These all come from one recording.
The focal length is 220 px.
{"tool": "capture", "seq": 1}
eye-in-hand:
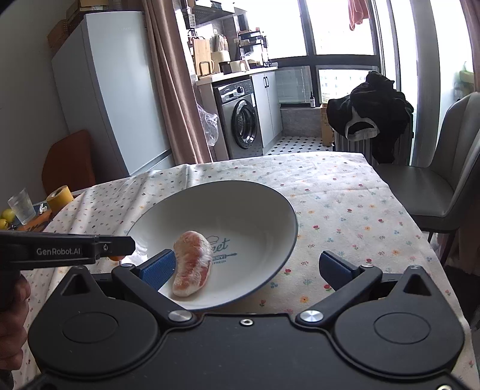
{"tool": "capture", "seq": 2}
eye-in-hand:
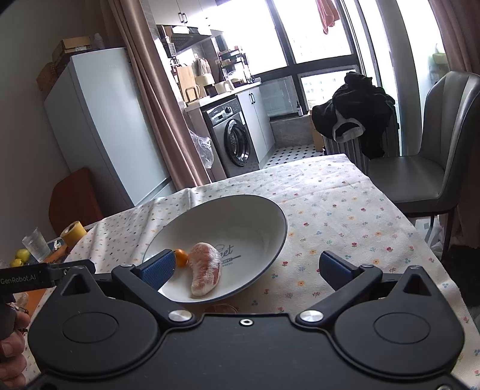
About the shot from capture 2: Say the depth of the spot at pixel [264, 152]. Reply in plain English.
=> From the lens, the spot at pixel [264, 152] is about 95 in away.
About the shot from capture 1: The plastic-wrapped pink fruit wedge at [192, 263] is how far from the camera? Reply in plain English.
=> The plastic-wrapped pink fruit wedge at [192, 263] is at a depth of 8 in.
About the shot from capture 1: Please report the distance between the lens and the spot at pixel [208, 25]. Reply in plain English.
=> The photo places the spot at pixel [208, 25] at a depth of 78 in.
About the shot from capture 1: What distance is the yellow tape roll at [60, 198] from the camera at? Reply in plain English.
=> Seen from the camera, the yellow tape roll at [60, 198] lies at a depth of 16 in.
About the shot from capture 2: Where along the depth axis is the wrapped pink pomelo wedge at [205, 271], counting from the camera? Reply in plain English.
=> The depth at the wrapped pink pomelo wedge at [205, 271] is 10 in.
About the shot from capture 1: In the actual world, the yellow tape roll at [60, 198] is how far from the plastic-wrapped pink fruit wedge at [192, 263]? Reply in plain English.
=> In the real scene, the yellow tape roll at [60, 198] and the plastic-wrapped pink fruit wedge at [192, 263] are separated by 19 in, point to point.
